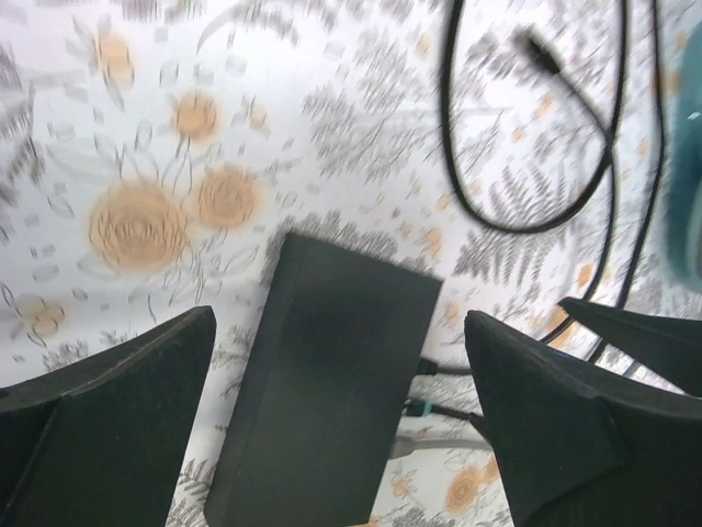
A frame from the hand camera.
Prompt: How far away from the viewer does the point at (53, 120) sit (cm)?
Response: about 16cm

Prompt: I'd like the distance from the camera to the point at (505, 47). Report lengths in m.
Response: about 0.29m

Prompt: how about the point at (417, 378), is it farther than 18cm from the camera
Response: yes

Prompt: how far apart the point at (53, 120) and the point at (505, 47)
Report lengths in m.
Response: about 0.28m

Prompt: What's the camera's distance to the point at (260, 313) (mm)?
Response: about 227mm

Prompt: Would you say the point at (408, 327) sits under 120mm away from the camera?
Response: no

